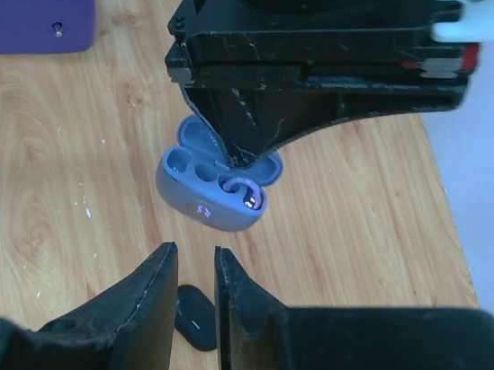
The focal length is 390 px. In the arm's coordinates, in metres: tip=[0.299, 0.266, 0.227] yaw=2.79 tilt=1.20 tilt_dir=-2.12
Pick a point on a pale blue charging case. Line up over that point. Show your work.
Pale blue charging case: pixel (193, 171)
Where the gripper would land: (99, 288)
Offset right in the image ≈ 0.017 m
Offset up in the image ≈ 0.051 m
Image right, in the arm's axes = (cos(yaw), sin(yaw)) = (cos(2.79), sin(2.79)) = (-0.939, 0.344)
Image up, in the arm's axes = (-sin(yaw), cos(yaw)) = (-0.344, -0.939)
Move = offset right * image right + offset up * image up = 0.017 * (-0.939, 0.344) + 0.051 * (-0.344, -0.939) = (-0.034, -0.042) m
New position = tip + move = (0.299, 0.266) + (-0.034, -0.042) = (0.265, 0.224) m
Distance to move = sqrt((-0.034)^2 + (-0.042)^2) = 0.054 m
Lined up already (within 0.02 m)? 0.054 >= 0.02, so no
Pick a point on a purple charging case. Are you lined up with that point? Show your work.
Purple charging case: pixel (13, 23)
Where the gripper would land: (99, 288)
Offset right in the image ≈ -0.091 m
Offset up in the image ≈ 0.208 m
Image right, in the arm's axes = (cos(yaw), sin(yaw)) = (cos(2.79), sin(2.79)) = (-0.939, 0.344)
Image up, in the arm's axes = (-sin(yaw), cos(yaw)) = (-0.344, -0.939)
Move = offset right * image right + offset up * image up = -0.091 * (-0.939, 0.344) + 0.208 * (-0.344, -0.939) = (0.014, -0.227) m
New position = tip + move = (0.299, 0.266) + (0.014, -0.227) = (0.313, 0.039) m
Distance to move = sqrt(0.014^2 + (-0.227)^2) = 0.227 m
Lined up (within 0.02 m)? 0.227 >= 0.02, so no
